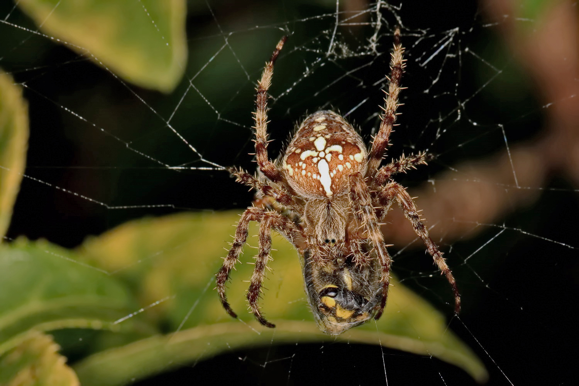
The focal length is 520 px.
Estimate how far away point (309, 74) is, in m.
0.059
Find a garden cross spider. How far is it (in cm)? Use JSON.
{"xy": [330, 210], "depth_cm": 5.6}
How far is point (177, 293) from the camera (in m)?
0.048
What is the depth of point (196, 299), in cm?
4.9
